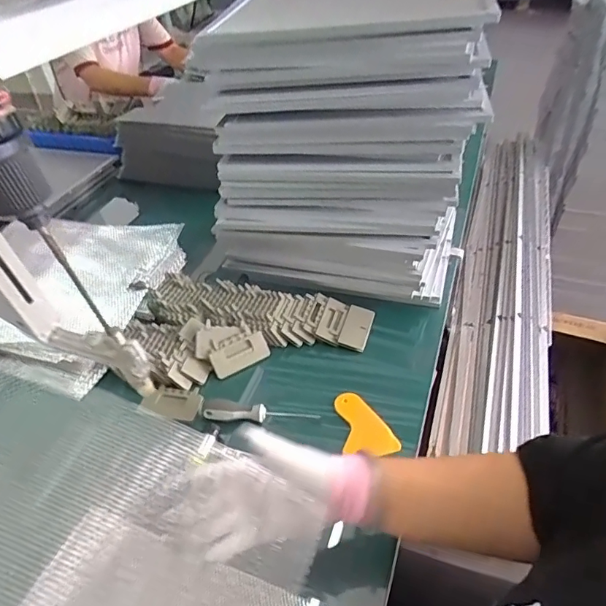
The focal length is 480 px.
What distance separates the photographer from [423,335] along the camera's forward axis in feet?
2.597

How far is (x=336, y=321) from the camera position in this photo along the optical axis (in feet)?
2.432

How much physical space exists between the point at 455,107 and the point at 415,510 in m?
0.447

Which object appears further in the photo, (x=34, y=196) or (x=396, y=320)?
(x=396, y=320)

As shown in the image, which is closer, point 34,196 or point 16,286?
point 34,196

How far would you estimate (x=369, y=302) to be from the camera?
796 millimetres

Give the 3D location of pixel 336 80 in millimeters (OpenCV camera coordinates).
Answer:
(41, -269, 579)

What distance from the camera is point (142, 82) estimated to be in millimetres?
1392

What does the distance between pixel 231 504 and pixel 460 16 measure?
0.533 m

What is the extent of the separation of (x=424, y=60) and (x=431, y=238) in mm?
234

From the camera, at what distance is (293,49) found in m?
0.557

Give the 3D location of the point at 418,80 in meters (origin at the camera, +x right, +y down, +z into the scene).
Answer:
(0.134, -0.258, 0.555)

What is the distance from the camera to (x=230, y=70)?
1.963ft

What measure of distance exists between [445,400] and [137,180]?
0.906 meters

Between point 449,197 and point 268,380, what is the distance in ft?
1.760

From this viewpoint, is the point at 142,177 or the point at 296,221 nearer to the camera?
the point at 296,221

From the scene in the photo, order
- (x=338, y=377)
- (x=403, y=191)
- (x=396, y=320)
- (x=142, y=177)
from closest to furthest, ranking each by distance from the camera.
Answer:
(x=403, y=191) → (x=396, y=320) → (x=338, y=377) → (x=142, y=177)

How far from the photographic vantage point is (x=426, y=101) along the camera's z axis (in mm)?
570

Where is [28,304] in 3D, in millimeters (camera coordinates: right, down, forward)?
(-158, 1, 276)

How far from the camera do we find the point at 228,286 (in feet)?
2.579

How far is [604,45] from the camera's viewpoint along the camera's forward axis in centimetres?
127.3

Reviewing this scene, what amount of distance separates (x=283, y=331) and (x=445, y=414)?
51.0cm

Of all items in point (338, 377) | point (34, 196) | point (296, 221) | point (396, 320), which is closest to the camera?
point (34, 196)
